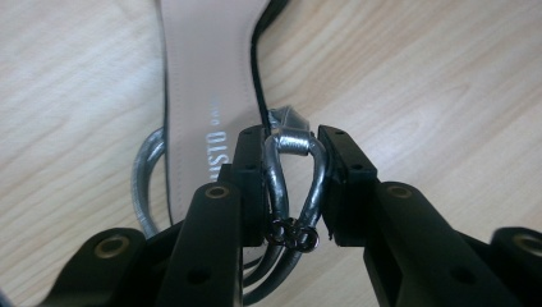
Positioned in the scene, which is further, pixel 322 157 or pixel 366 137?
pixel 366 137

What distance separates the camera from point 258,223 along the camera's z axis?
0.08 m

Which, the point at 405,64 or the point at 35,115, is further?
the point at 405,64

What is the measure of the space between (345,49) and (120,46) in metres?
0.14

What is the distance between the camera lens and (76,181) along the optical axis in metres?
0.16

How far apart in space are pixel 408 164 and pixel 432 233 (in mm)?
146

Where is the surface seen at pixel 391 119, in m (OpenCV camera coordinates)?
(0.085, -0.023, 0.192)

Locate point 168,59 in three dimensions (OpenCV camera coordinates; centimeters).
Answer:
(-6.2, -5.7, 16.7)

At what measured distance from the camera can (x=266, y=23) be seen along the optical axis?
0.586 feet

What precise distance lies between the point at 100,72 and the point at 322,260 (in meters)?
0.18

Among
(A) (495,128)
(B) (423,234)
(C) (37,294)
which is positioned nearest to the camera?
(B) (423,234)

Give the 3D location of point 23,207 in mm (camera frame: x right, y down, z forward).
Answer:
(-144, 32, 160)

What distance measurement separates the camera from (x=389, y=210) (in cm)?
6.8

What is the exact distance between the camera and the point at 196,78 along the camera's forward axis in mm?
166

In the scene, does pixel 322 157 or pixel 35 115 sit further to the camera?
pixel 35 115

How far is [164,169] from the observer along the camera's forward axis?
17.1 cm

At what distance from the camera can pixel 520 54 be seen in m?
0.21

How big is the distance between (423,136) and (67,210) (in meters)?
0.24

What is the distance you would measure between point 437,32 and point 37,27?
260mm

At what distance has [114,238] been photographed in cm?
6.2

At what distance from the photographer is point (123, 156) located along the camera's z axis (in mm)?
168

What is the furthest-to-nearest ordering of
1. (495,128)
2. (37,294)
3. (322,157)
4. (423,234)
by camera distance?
(495,128)
(37,294)
(322,157)
(423,234)

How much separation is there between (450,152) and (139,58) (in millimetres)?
220
